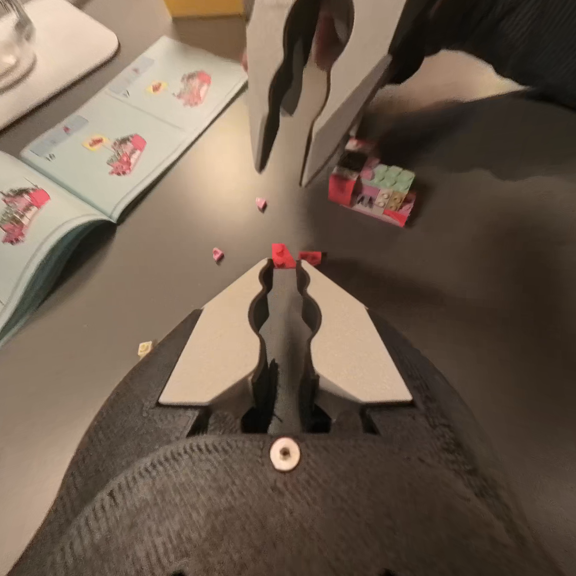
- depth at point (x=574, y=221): 175 mm
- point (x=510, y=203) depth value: 183 mm
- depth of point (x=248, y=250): 183 mm
